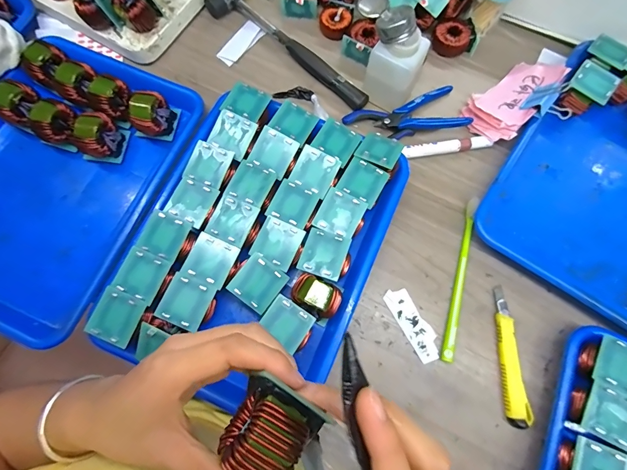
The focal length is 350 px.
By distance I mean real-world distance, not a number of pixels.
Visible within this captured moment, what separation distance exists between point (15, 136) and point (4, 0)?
19.5 centimetres

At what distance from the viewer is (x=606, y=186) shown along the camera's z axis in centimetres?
43.7

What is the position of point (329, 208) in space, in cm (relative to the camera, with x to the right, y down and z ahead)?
(1.7, -2.8, 37.0)

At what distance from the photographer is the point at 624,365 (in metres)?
0.328

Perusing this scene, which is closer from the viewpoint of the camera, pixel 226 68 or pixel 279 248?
pixel 279 248

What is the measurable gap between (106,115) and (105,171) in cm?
6.7

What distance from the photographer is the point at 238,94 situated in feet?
1.342

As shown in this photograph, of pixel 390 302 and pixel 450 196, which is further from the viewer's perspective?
pixel 450 196

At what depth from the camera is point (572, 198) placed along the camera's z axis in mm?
430

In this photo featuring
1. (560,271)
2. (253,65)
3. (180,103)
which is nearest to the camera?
(560,271)

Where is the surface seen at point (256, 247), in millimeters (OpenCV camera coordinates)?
(-59, 13, 359)

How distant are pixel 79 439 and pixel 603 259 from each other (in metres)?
0.534

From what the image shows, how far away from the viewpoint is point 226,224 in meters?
0.366

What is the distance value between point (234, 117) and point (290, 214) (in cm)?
13.0

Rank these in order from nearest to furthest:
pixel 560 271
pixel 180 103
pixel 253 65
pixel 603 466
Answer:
pixel 603 466, pixel 560 271, pixel 180 103, pixel 253 65

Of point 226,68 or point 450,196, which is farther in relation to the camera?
point 226,68

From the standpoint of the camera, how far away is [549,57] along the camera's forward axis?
19.00 inches

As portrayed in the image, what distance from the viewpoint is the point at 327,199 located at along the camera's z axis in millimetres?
372

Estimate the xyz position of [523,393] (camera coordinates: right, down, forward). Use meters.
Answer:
(0.215, 0.162, 0.355)

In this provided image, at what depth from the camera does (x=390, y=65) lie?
394mm

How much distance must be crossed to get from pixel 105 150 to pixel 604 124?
632 millimetres

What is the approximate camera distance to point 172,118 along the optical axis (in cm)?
43.5

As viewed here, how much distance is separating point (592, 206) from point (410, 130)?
0.801 ft
